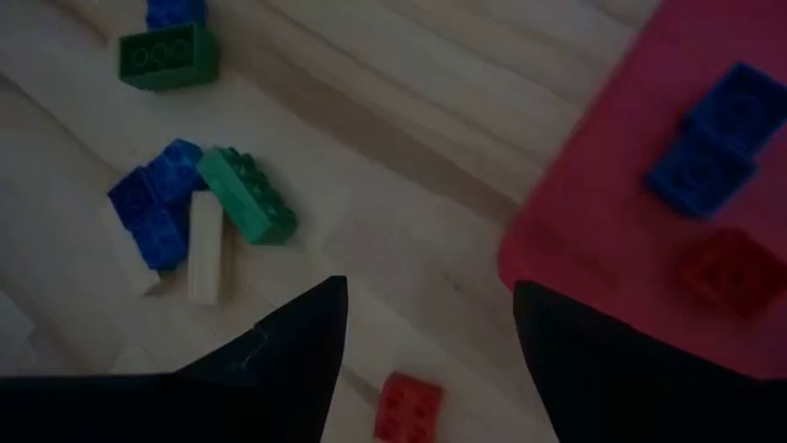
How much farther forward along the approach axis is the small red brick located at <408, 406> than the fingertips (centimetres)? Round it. Close to 7 centimetres.
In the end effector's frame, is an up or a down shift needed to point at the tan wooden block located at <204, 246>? You'd move down.
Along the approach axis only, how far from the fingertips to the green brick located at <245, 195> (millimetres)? About 129 millimetres, forward only.
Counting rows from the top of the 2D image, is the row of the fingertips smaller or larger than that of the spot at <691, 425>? The row number is smaller for the fingertips.
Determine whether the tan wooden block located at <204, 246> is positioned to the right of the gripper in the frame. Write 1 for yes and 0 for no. 0
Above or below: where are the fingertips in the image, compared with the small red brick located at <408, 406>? The fingertips appear above the small red brick located at <408, 406> in the image.
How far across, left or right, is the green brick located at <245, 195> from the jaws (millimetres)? Close to 100 millimetres left.
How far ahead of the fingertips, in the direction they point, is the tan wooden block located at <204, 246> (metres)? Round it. Something like 0.14 metres.
